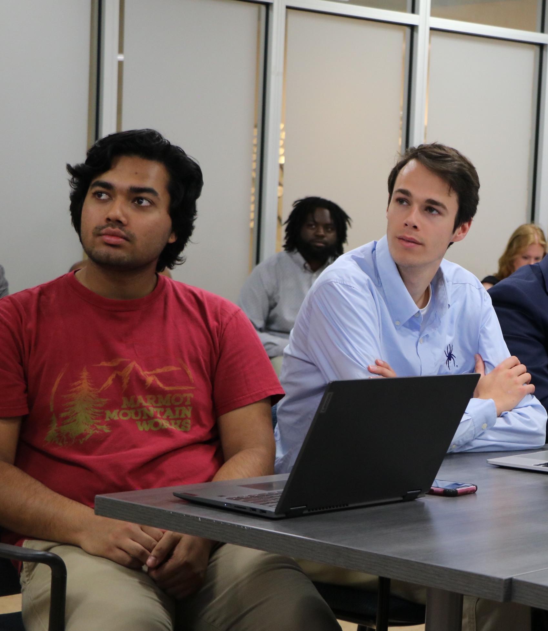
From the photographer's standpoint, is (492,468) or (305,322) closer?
(492,468)

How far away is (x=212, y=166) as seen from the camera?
10.9 metres

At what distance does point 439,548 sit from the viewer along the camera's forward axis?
2.05 metres

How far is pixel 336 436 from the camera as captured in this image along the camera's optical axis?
7.59 feet

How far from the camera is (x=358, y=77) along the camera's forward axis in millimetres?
11820

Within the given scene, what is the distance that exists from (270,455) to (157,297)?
0.44 m

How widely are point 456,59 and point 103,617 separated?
1017 centimetres

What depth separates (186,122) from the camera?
10.7 meters

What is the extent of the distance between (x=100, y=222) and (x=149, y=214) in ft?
0.55

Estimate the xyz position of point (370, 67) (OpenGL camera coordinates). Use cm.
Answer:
(66, 172, -1190)

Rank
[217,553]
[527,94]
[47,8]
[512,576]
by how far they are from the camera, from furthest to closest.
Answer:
[527,94], [47,8], [217,553], [512,576]

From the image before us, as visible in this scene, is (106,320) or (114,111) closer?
(106,320)

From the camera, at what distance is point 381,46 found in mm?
11951

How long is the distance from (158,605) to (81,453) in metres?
0.53

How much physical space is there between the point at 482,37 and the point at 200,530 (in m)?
10.8

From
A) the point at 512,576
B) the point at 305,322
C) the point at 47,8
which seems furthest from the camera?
the point at 47,8

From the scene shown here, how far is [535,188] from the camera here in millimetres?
13244

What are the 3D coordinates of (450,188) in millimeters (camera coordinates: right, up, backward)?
(462, 333, -4497)

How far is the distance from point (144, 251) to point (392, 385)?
1.40m

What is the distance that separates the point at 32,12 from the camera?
9.68 meters

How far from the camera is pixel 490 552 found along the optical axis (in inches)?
79.5

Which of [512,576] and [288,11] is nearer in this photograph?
[512,576]

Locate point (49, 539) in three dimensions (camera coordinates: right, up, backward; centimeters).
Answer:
(-41, -41, -318)
